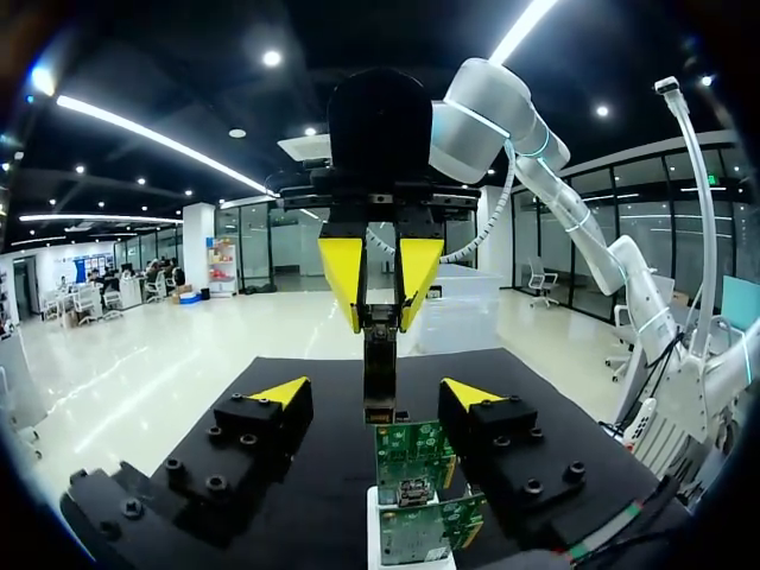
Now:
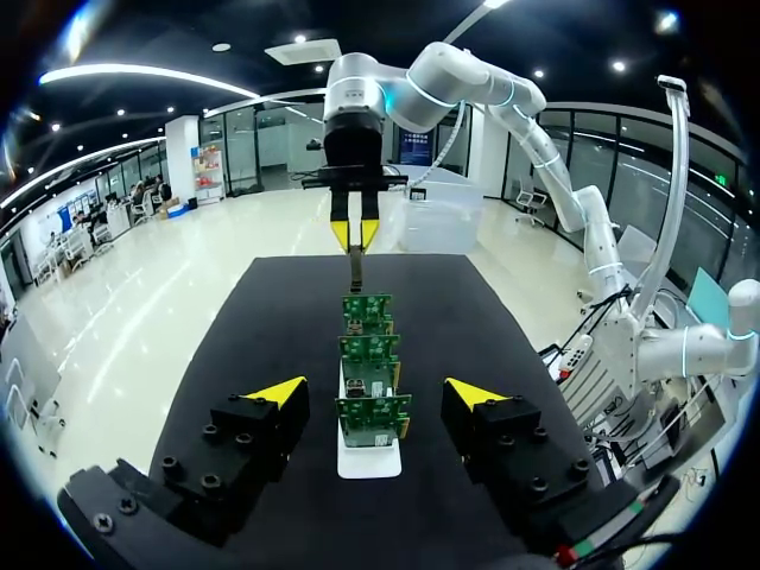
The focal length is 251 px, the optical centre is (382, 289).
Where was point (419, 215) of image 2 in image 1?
[437, 314]
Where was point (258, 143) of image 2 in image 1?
[271, 241]
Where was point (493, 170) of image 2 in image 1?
[501, 259]
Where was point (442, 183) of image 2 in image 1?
[456, 278]
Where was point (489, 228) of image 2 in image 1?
[506, 318]
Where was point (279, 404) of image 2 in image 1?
on the gripper
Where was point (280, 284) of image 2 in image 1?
hidden
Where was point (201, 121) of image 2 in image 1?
[217, 212]
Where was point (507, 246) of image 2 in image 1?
[527, 333]
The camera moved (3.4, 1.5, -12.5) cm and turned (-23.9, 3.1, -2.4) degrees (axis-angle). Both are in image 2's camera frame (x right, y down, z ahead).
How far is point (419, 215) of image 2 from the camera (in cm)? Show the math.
In image 1: (437, 314)
Lens distortion: small
With the camera's turn undone = (437, 314) rotated by (23.9, -3.1, 2.4) degrees = (426, 209)
Parallax in x = 426 - 419 = 7 px, too small to triangulate
Estimated depth: about 233.5 cm
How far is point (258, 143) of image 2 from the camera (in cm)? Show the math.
In image 1: (271, 241)
Lens distortion: too large to triangulate
Estimated depth: about 441.6 cm
